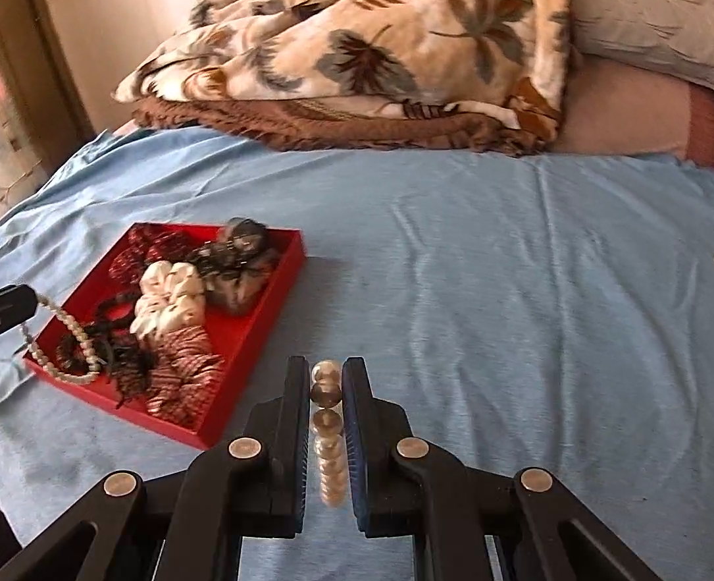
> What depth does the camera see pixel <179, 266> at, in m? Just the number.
0.367
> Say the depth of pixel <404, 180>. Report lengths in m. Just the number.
0.522
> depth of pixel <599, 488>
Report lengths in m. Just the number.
0.224
